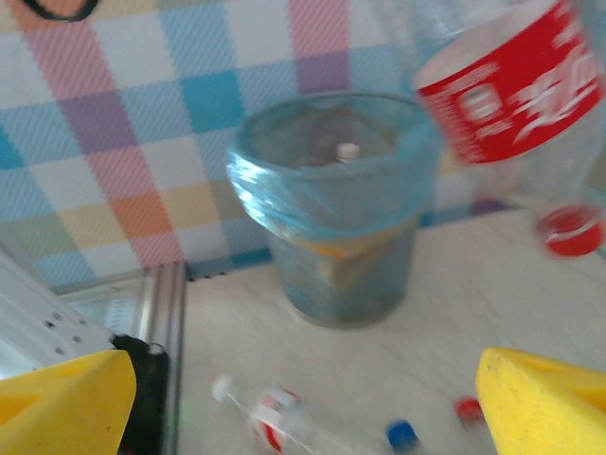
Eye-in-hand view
Scanning this image right to left, as in Arabic, would you reach the red cap at (467,409) after or before the centre?
=> before
With only rightward moves allowed in the camera's view, which of the white-capped bottle at (274,417) or the blue cap at (402,435) should be moved to close the gap between them?
=> the white-capped bottle
If the camera were pointing due north, would the white-capped bottle at (274,417) be west or east of the blue cap at (402,435)?
=> west
